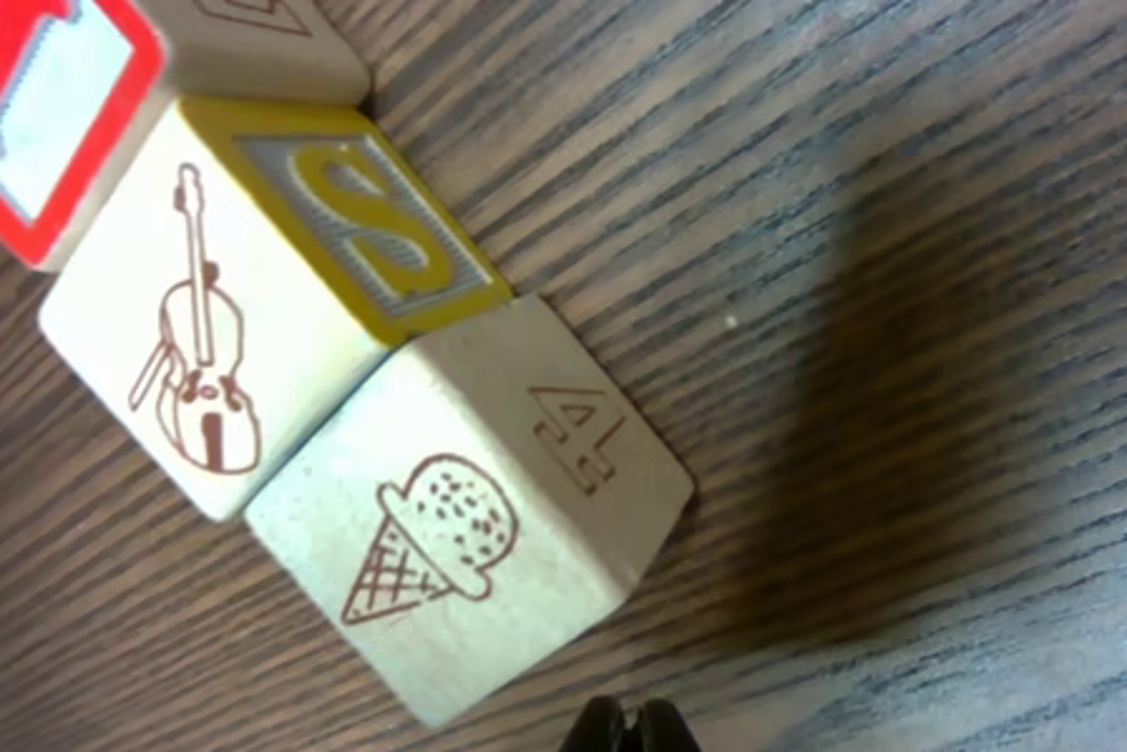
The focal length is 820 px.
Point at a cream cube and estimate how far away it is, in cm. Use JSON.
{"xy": [464, 519], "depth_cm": 7.7}
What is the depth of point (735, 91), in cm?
8.5
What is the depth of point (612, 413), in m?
0.095
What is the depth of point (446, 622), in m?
0.081
